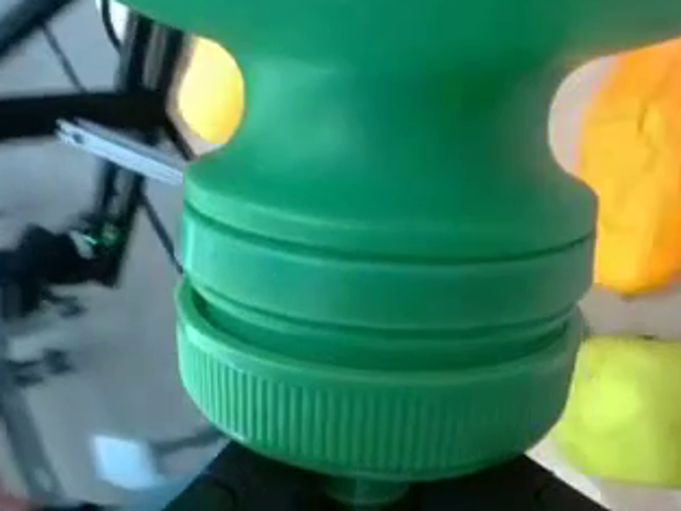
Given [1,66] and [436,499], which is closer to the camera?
[436,499]

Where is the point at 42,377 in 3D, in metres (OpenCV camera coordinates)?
(-1.572, 0.640, 3.585)

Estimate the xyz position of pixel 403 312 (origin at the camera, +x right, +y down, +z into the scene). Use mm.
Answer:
(6, 6, 70)

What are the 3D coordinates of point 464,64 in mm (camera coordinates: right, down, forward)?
(11, -17, 67)

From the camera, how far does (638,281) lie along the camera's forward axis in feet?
1.045

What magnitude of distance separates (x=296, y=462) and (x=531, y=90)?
0.148 feet

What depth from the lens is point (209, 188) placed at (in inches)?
3.03

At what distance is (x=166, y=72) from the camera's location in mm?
678

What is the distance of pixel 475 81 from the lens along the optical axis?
69mm

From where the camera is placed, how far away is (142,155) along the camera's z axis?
0.654m

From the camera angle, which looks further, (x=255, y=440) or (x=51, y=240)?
(x=51, y=240)

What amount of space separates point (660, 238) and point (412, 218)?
0.875 ft

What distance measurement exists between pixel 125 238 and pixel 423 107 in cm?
81.5

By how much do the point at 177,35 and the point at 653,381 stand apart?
0.514m

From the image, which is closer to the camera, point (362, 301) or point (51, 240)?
point (362, 301)

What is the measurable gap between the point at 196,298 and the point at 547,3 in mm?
47

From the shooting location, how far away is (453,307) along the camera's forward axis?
70 mm

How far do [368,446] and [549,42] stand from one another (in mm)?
42

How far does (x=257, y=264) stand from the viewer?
7.2cm

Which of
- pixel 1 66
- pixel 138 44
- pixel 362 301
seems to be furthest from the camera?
pixel 138 44

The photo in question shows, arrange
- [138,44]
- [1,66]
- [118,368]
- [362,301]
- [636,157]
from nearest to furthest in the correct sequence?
[362,301], [636,157], [1,66], [138,44], [118,368]

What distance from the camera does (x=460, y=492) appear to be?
7.5cm

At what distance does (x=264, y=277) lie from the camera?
0.072 metres
